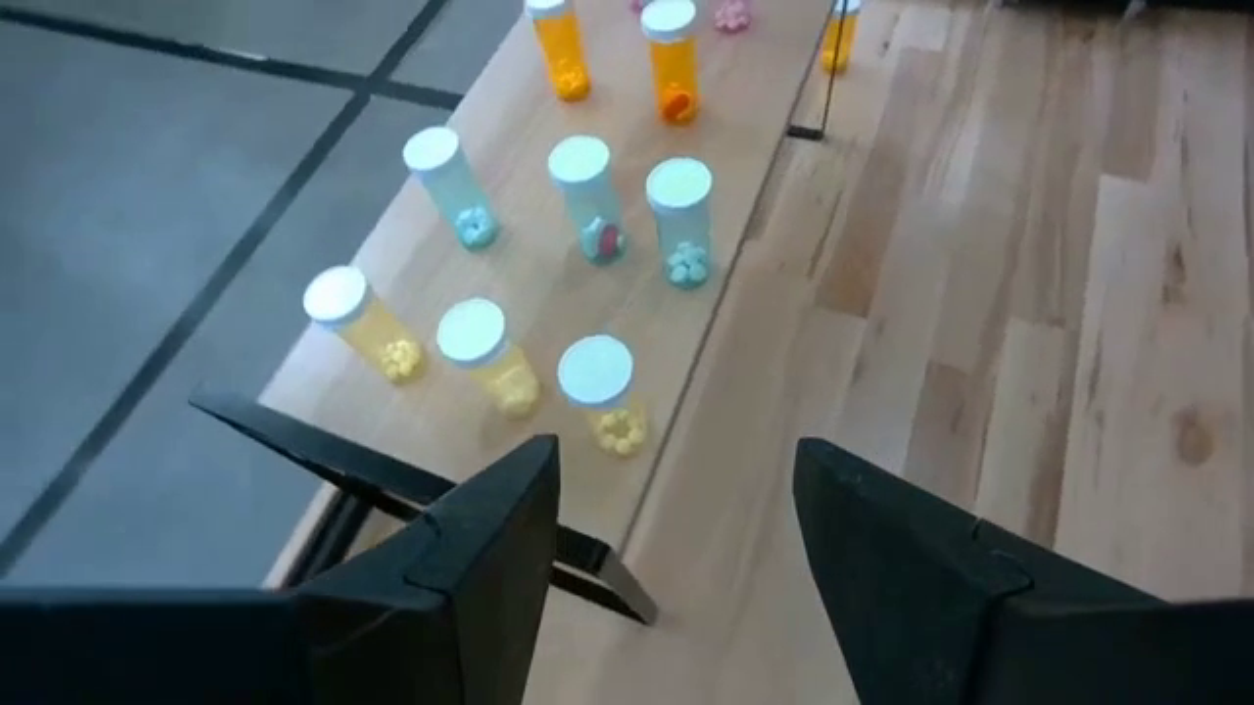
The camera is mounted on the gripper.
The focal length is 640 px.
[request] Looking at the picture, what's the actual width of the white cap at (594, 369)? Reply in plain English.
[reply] About 1.0 in, judging by the image.
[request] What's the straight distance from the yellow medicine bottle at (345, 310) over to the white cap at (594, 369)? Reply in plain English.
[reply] My estimate is 4.2 in.
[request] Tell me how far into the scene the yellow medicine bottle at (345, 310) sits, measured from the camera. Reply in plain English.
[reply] Its depth is about 9.8 in.
